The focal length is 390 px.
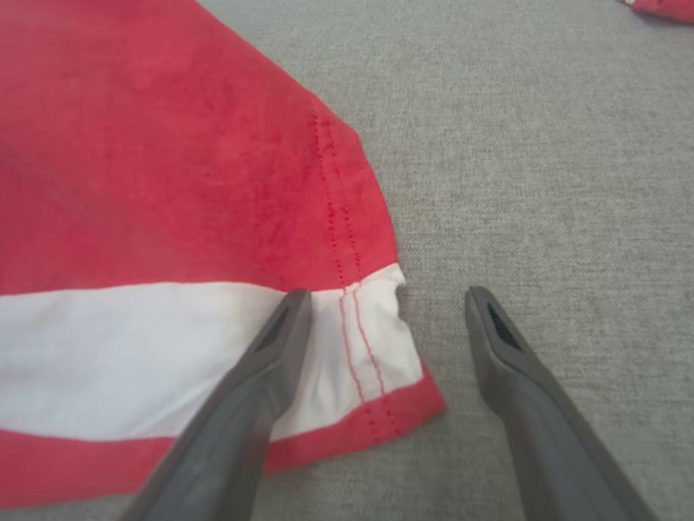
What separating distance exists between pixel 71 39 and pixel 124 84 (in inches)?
0.90

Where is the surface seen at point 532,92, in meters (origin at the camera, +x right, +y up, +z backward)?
(0.074, 0.067, -0.150)

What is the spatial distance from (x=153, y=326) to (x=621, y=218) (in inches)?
5.35

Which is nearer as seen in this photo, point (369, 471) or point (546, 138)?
point (369, 471)

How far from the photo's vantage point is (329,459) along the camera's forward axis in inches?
3.34

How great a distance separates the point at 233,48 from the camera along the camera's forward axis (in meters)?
0.137

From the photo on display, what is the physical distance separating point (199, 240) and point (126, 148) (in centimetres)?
3.2

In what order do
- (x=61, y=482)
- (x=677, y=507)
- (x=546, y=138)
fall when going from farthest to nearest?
1. (x=546, y=138)
2. (x=61, y=482)
3. (x=677, y=507)

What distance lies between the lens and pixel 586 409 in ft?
0.254

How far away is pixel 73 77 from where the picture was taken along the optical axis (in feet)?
0.407

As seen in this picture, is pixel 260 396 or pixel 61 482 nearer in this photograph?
pixel 260 396

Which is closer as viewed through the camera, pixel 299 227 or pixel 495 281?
pixel 495 281

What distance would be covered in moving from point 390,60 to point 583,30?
0.094 metres

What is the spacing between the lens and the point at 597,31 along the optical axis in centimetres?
17.4

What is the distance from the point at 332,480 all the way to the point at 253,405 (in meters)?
0.025

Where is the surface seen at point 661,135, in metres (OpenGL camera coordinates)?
(0.109, 0.044, -0.123)

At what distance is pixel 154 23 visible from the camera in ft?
0.440

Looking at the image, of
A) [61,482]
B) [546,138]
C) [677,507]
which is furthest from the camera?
[546,138]

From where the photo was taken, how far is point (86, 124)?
0.120 m

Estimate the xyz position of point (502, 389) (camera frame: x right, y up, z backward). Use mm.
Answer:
(32, -27, -75)

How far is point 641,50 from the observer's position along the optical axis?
157mm

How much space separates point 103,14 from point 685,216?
0.188 meters

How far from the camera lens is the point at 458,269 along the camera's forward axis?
107mm
